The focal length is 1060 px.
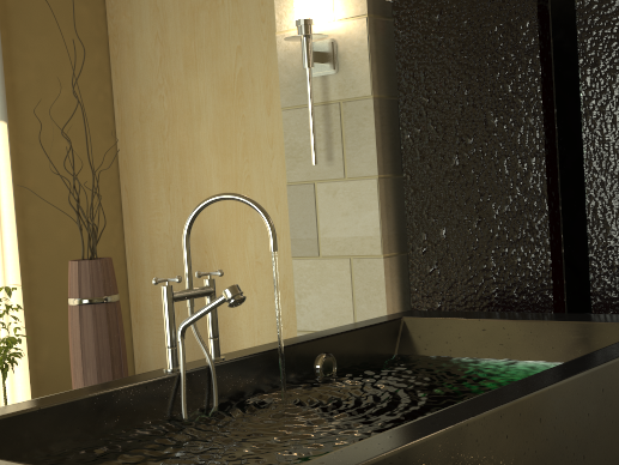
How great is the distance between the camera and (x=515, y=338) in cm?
331

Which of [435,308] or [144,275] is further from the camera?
[144,275]

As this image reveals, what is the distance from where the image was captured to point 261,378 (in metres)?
3.02

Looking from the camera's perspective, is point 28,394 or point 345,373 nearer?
point 345,373

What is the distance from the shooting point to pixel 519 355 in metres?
3.28

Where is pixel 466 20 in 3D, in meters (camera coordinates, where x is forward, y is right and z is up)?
(3.87, 0.56, 0.76)

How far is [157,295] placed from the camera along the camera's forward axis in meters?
5.42

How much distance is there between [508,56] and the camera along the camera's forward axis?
378 centimetres

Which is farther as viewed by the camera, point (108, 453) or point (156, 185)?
point (156, 185)

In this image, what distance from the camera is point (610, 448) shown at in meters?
2.50

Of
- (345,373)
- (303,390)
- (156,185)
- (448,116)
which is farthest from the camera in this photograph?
(156,185)

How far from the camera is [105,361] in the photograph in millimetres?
4398

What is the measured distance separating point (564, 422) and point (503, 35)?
6.03 ft

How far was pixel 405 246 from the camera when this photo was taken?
14.0ft

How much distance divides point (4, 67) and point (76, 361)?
4.97ft

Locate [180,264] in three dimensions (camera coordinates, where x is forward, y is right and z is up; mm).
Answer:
(5306, -650, -160)

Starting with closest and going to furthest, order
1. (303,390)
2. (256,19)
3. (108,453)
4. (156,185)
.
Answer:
(108,453) < (303,390) < (256,19) < (156,185)

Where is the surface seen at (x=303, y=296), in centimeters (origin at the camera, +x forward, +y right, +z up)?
(441, -3, -27)

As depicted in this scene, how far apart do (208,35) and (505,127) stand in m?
1.82

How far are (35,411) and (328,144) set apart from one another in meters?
2.14

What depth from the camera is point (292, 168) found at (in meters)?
4.39

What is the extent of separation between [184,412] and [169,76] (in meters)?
2.84

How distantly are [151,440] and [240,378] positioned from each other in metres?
0.50
